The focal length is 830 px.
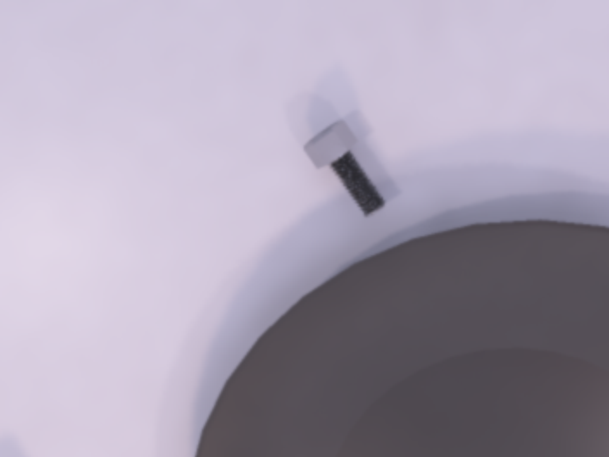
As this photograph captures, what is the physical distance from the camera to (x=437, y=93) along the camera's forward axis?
30.2 cm

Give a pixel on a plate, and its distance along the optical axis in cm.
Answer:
(501, 450), 32.8 cm

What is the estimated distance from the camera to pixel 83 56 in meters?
0.30

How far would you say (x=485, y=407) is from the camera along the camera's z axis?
32.4cm

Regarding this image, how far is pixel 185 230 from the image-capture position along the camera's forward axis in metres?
0.32

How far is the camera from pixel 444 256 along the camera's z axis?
29.6 cm

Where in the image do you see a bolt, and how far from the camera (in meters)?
(344, 164), 0.297 meters

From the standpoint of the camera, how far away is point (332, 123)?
0.31 m
